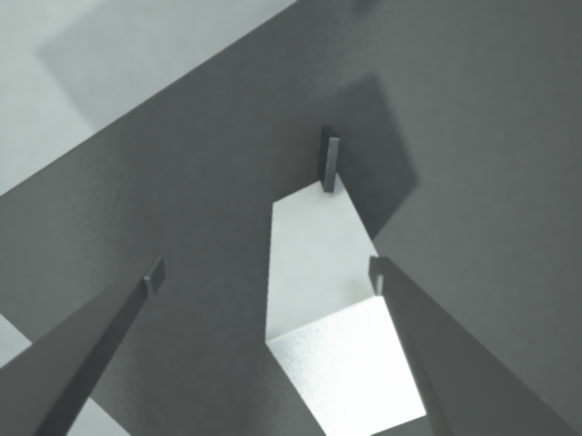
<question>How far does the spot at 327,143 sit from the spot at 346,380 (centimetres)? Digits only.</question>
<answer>16.8</answer>
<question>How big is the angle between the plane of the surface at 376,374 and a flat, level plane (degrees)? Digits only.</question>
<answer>0</answer>
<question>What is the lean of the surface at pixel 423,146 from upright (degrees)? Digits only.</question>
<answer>90</answer>
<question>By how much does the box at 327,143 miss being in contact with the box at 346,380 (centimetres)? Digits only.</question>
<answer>0.4</answer>
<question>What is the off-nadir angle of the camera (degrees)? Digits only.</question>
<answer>22</answer>
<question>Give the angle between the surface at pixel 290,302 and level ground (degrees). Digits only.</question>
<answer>90</answer>
